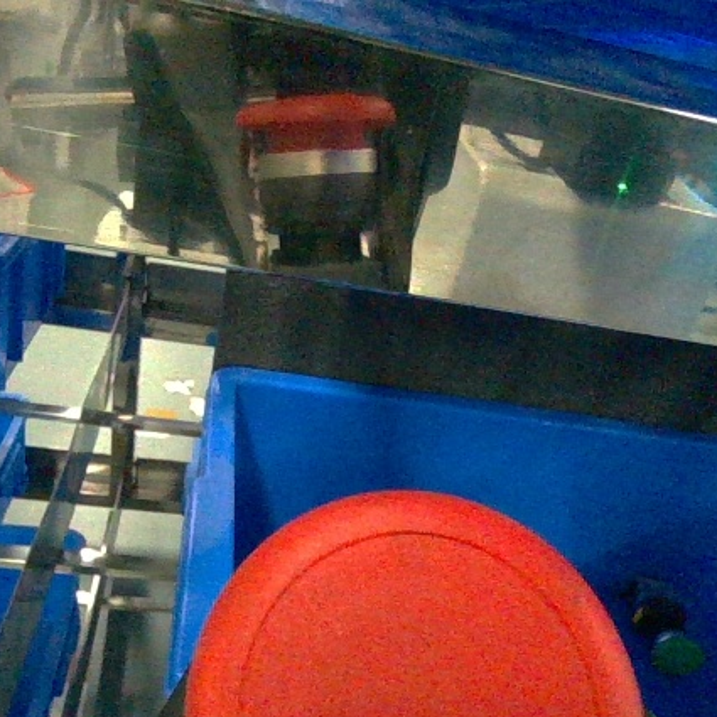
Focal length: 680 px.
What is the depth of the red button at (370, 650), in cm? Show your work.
Real size ≈ 3.9 cm
Edges: (196, 650), (625, 650)
Apparent size = 625 − 196 = 429 px
Depth = focal length × real size / apparent size = 680 × 3.9 / 429 = 6.2 cm
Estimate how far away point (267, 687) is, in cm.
6.3
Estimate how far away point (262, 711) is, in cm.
6.2
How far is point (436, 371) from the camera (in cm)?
47.1
